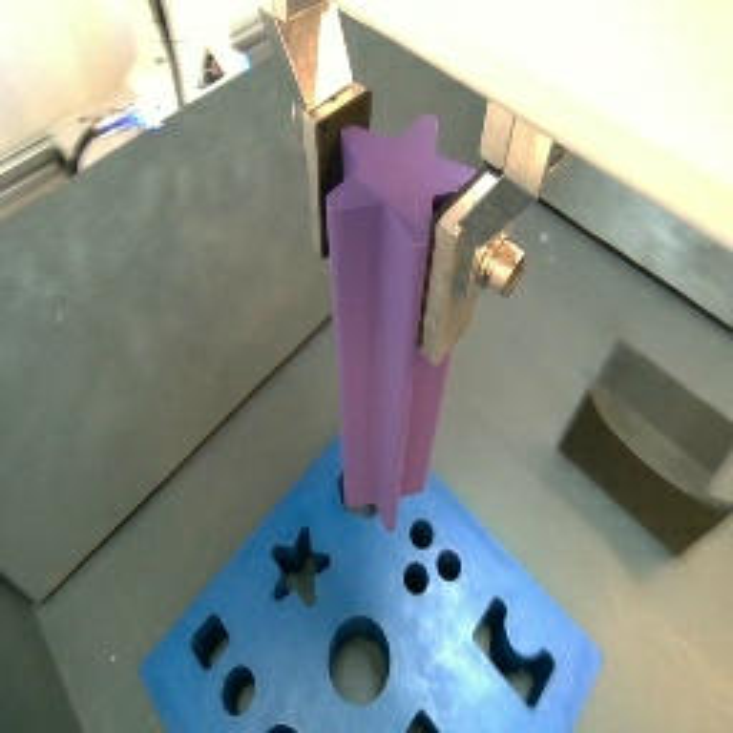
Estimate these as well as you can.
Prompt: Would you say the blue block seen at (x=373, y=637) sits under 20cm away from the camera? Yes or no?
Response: no

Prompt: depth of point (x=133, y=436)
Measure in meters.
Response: I'd estimate 0.404m.

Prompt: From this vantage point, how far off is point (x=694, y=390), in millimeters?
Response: The camera is 463mm from point (x=694, y=390).

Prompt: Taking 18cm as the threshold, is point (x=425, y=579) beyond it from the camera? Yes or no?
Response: yes

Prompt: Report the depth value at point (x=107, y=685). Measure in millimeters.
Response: Roughly 346mm from the viewpoint.

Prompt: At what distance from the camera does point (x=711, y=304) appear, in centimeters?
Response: I'd estimate 50.7cm.

